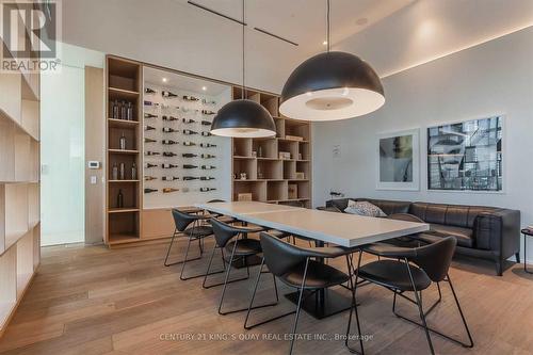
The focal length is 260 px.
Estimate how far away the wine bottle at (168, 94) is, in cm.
494.9
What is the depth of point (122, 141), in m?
4.398
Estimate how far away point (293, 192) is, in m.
6.398
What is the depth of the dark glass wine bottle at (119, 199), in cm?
446.5
